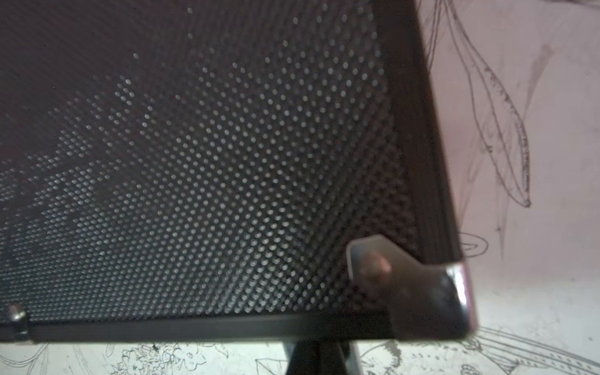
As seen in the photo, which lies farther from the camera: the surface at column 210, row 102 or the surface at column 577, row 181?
the surface at column 577, row 181
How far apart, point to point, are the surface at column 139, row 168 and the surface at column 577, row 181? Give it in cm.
13.8 cm
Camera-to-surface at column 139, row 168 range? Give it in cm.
7.5 cm
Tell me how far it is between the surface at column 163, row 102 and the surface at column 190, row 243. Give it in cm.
3.4 cm
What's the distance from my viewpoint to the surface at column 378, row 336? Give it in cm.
5.7 cm
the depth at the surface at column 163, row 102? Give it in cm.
6.9 cm
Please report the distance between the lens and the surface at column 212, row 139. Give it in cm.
6.5 cm
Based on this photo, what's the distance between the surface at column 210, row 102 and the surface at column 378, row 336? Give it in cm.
6.0 cm
